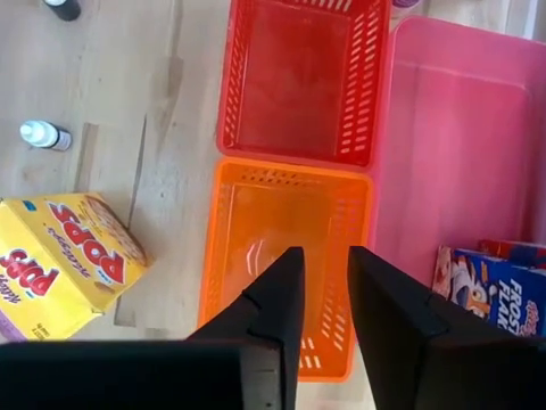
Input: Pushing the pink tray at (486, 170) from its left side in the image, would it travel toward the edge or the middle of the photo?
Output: the edge
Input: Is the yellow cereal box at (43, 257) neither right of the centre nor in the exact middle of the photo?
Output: yes
